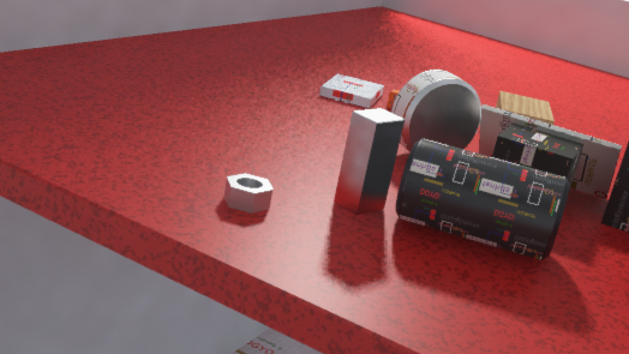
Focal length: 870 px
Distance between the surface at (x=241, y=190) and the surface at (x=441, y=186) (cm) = 14.9
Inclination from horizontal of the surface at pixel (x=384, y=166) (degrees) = 90
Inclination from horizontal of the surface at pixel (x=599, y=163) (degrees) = 53
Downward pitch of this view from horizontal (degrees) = 21
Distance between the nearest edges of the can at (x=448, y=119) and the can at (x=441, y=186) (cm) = 9.9
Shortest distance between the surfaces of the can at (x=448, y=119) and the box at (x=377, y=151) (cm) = 11.2
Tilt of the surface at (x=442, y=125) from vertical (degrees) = 0
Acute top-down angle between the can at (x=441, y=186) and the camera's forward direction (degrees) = 76
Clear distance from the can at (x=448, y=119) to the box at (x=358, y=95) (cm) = 12.7
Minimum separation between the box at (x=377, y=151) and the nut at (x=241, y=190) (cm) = 5.8
